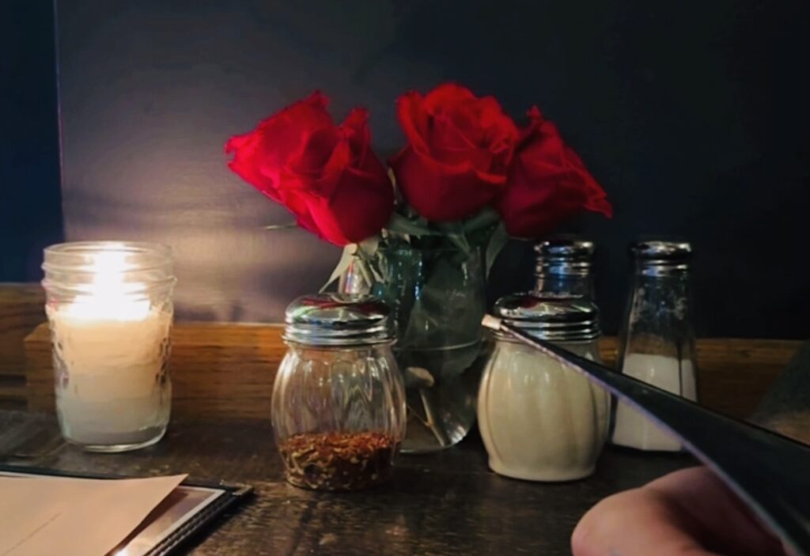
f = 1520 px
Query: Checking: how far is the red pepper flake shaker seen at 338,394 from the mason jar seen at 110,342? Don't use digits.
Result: sixteen centimetres
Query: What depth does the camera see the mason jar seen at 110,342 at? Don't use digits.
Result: ninety-seven centimetres
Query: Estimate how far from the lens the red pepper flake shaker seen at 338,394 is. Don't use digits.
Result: ninety-two centimetres
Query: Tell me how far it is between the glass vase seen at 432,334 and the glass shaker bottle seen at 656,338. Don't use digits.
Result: fifteen centimetres
